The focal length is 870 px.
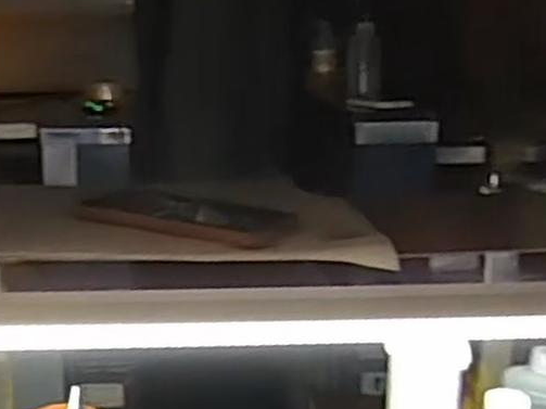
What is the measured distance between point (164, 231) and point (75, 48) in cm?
193.5

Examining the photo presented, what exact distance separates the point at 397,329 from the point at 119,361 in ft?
3.872

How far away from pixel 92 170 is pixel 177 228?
1123 millimetres

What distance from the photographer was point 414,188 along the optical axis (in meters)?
1.972

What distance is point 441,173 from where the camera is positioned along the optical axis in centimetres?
189.9

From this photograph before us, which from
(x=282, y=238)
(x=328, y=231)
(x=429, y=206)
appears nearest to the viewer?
(x=282, y=238)

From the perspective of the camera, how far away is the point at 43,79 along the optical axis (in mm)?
2479

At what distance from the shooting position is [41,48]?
2.464 meters

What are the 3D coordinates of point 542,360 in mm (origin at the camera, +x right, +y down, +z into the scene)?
(250, 147, 841)

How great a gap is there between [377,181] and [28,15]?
3.661 ft

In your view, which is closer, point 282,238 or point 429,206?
point 282,238

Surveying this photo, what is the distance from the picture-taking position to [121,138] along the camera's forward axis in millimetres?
1696

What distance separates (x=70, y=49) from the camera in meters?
2.455

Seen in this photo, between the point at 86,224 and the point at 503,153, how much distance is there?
1.412 ft

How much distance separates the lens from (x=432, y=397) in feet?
2.795

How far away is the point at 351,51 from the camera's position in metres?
2.173

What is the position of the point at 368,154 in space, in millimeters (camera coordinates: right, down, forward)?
(215, -113, 2035)

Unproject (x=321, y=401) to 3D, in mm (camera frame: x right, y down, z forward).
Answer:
(92, 376, 1655)

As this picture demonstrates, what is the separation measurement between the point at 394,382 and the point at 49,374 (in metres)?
1.194

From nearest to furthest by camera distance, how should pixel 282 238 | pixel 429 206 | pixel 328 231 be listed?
pixel 282 238
pixel 328 231
pixel 429 206

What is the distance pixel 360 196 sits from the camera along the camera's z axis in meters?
2.090

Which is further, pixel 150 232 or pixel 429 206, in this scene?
pixel 429 206
